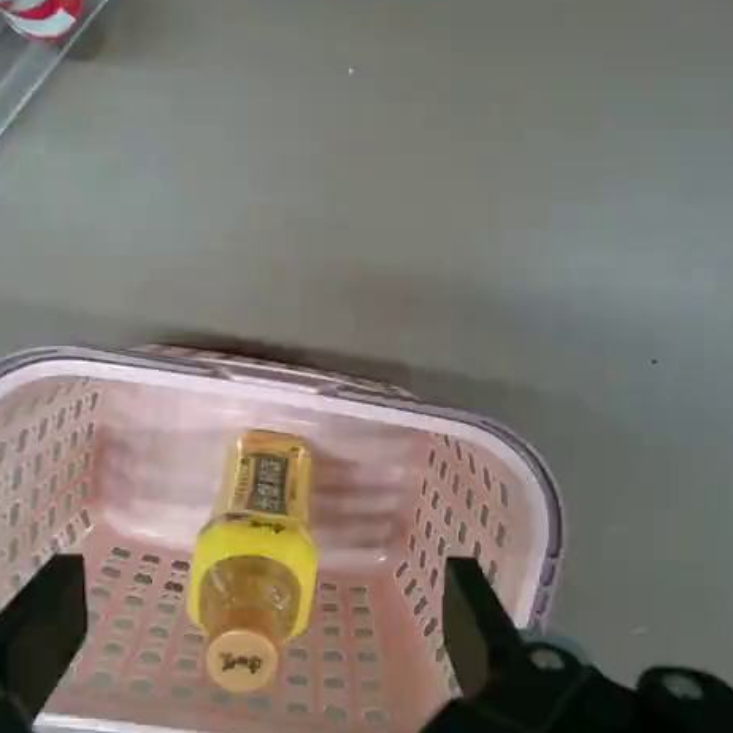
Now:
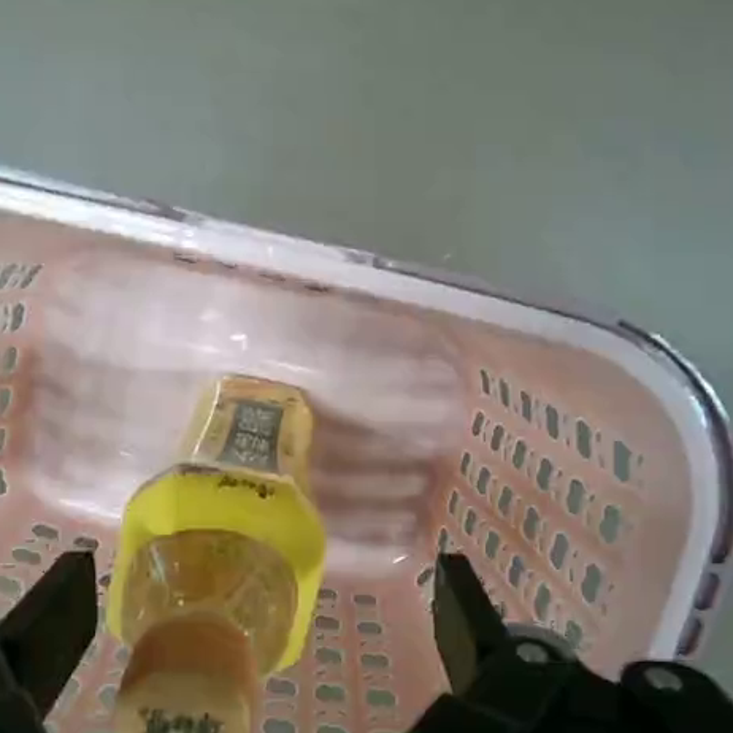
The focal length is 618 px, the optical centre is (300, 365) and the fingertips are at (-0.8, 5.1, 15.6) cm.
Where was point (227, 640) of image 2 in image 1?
[261, 621]
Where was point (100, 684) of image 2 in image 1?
[175, 656]
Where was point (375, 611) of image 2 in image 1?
[365, 598]
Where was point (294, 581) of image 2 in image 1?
[297, 583]
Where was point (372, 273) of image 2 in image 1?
[333, 401]
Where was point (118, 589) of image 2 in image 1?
[193, 593]
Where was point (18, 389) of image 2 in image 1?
[95, 450]
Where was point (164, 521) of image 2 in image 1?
[219, 551]
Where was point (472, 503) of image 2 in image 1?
[429, 516]
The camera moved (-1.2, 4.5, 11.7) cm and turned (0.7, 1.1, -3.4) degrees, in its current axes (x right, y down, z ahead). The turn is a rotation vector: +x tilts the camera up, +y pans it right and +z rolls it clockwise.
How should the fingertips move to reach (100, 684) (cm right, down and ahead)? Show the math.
Match in image 1: (175, 656)
Lens distortion: small
Without the rotation = (175, 656) rotated by (-0.7, -1.1, 3.4) degrees = (144, 658)
Disparity in x = 144 - 100 = 44 px
Pixels from centre = 144 - 300 = -156 px
Depth = (focal length * move right - pixels from centre * move ahead) / disparity = (618 * (-1.2) - (-156) * 11.7) / 44 = (-741.6 - (-1825.2)) / 44 = 1083.6 / 44 = 24.6 cm
Right of the camera ~ -8.0 cm
Down from the camera ~ 12.9 cm
Offset = (right, down, depth) - fingertips = (-8.0, 12.9, 24.6) - (-0.8, 5.1, 15.6) = (-7.2, 7.8, 9.0) cm
Between the fingers? no
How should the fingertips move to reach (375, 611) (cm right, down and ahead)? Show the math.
Match in image 1: (365, 598)
Lens distortion: small
Without the rotation = (365, 598) rotated by (-0.7, -1.1, 3.4) degrees = (339, 609)
Disparity in x = 339 - 375 = -36 px
Pixels from centre = 339 - 300 = 39 px
Depth = (focal length * move right - pixels from centre * move ahead) / disparity = (618 * (-1.2) - 39 * 11.7) / (-36) = (-741.6 - 456.3) / (-36) = -1197.9 / (-36) = 33.3 cm
Right of the camera = (x - centre x) * depth / focal length = (375 - 300) * 33.3 / 618 = 4.0 cm
Down from the camera = (y - centre y) * depth / focal length = (611 - 365) * 33.3 / 618 = 13.3 cm
Offset = (right, down, depth) - fingertips = (4.0, 13.3, 33.3) - (-0.8, 5.1, 15.6) = (4.8, 8.2, 17.7) cm
Between the fingers? no
